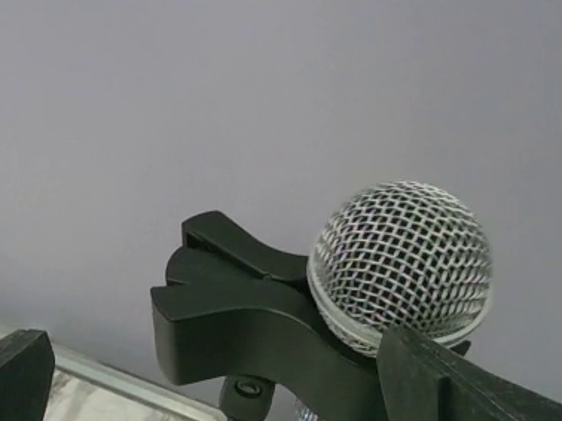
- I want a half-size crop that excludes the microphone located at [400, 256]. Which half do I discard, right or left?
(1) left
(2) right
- (2) right
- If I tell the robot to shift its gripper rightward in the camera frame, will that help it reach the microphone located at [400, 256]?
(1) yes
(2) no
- (1) yes
